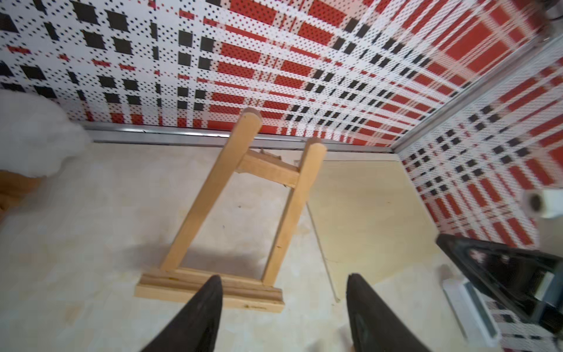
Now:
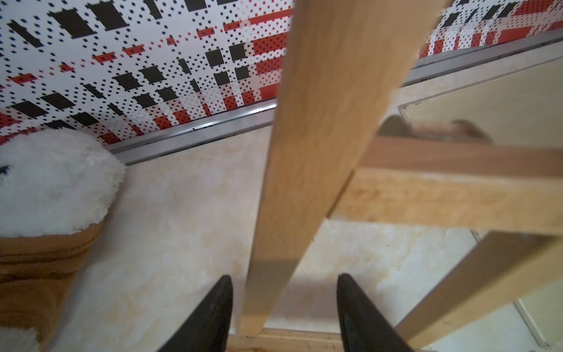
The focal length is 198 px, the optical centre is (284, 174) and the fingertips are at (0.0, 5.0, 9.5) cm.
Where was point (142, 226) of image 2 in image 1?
[77, 191]
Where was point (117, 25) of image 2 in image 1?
[125, 52]
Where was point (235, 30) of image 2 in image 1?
[203, 83]
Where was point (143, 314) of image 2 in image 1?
[64, 262]
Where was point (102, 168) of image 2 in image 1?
[77, 136]
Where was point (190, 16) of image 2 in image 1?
[177, 66]
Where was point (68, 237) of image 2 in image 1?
[24, 178]
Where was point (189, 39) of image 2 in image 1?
[170, 76]
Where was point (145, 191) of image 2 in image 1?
[88, 165]
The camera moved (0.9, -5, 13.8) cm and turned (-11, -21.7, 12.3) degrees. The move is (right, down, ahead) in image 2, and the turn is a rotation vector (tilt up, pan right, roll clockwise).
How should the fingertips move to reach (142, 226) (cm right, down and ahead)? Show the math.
In image 1: (77, 191)
Lens distortion: small
Without the rotation = (77, 191) rotated by (11, 21.7, -12.3) degrees = (197, 179)
Parallax in x = 197 - 142 = 55 px
Pixels from centre = 197 - 284 = -87 px
Depth = (focal length * move right - pixels from centre * move ahead) / parallax = (198 * 0.9 - (-87) * 13.8) / 55 = (178.2 - (-1200.6)) / 55 = 1378.8 / 55 = 25.1 cm
Right of the camera ~ -18.1 cm
Down from the camera ~ 6.2 cm
Offset = (right, down, depth) - fingertips = (-18.1, 6.2, 25.1) - (0.0, 5.0, 9.5) = (-18.1, 1.2, 15.6) cm
Would closing now pinch that exact spot? no
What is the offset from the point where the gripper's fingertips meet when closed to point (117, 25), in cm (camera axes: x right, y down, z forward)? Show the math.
In image 1: (125, 52)
Lens distortion: small
Without the rotation = (125, 52) rotated by (11, 21.7, -12.3) degrees = (191, 55)
Parallax in x = 191 - 117 = 74 px
Pixels from centre = 191 - 284 = -93 px
Depth = (focal length * move right - pixels from centre * move ahead) / parallax = (198 * 0.9 - (-93) * 13.8) / 74 = (178.2 - (-1283.4)) / 74 = 1461.6 / 74 = 19.8 cm
Right of the camera ~ -16.8 cm
Down from the camera ~ -14.0 cm
Offset = (right, down, depth) - fingertips = (-16.8, -14.0, 19.8) - (0.0, 5.0, 9.5) = (-16.8, -19.0, 10.3) cm
Would closing now pinch that exact spot? no
